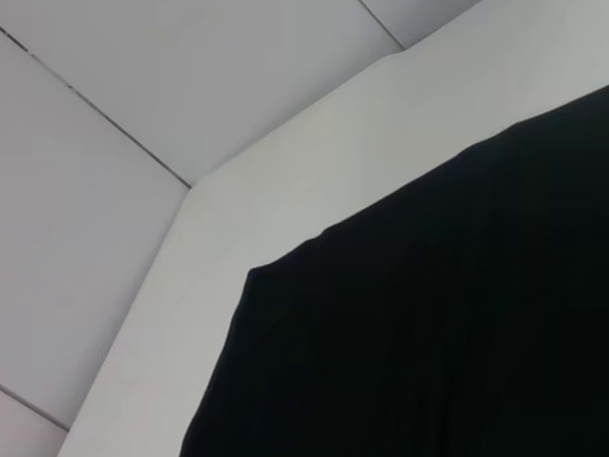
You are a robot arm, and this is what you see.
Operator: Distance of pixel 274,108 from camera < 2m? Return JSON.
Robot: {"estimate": true}
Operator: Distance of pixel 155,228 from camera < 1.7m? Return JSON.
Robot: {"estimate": true}
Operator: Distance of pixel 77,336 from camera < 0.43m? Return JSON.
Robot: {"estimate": false}
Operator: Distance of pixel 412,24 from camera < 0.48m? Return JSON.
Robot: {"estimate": false}
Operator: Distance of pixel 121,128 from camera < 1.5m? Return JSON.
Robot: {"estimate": true}
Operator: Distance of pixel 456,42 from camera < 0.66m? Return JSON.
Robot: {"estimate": false}
